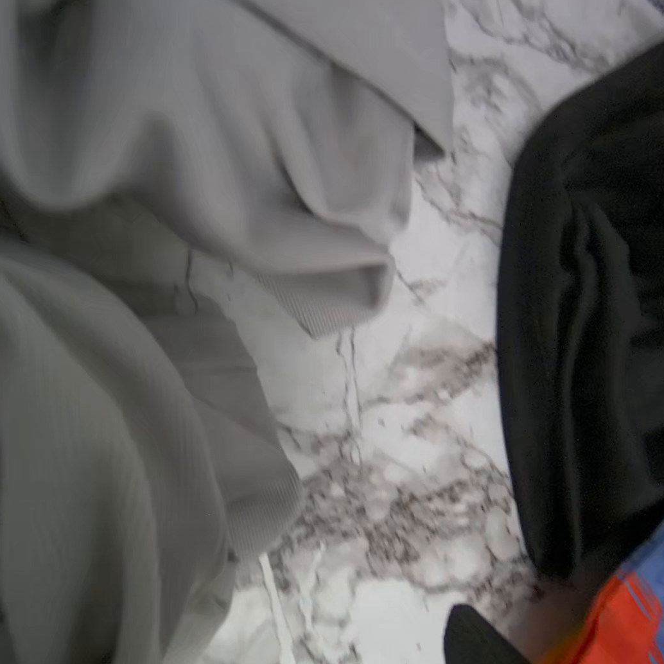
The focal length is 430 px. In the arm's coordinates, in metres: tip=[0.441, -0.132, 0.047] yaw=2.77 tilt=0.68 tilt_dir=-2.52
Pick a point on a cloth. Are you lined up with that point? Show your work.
Cloth: at (638, 392)
Where the gripper would land if it went straight down: (216, 574)
Error right in the picture: about 0.161 m
Error up in the picture: about 0.053 m
Picture right, in the arm's axes = (cos(yaw), sin(yaw)) = (cos(2.77), sin(2.77)) = (-0.932, 0.363)
Picture up, in the arm's axes = (-sin(yaw), cos(yaw)) = (-0.363, -0.932)
Move = error right * picture right + error up * picture up = 0.161 * (-0.932, 0.363) + 0.053 * (-0.363, -0.932) = (-0.169, 0.009) m
New position = tip + move = (0.441, -0.132) + (-0.169, 0.009) = (0.272, -0.123) m
Distance to move = sqrt((-0.169)^2 + 0.009^2) = 0.169 m
Lined up (within 0.02 m)? 0.169 >= 0.02, so no
